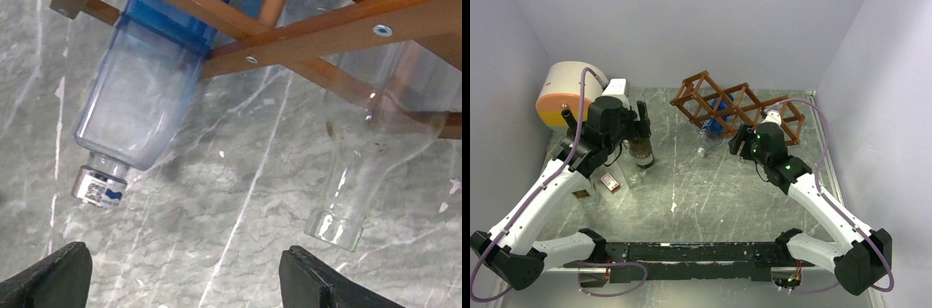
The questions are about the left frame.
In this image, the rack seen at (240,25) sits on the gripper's right.
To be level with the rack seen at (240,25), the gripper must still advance 15 cm.
